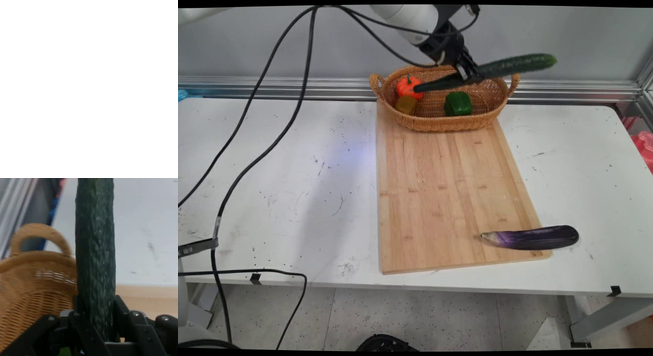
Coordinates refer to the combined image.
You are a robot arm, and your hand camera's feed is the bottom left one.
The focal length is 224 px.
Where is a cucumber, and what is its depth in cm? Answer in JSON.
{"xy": [95, 252], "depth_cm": 14.5}
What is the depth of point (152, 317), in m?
0.350
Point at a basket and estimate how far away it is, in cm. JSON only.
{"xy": [11, 300], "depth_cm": 38.0}
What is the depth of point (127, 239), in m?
0.426
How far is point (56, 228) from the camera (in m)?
0.478
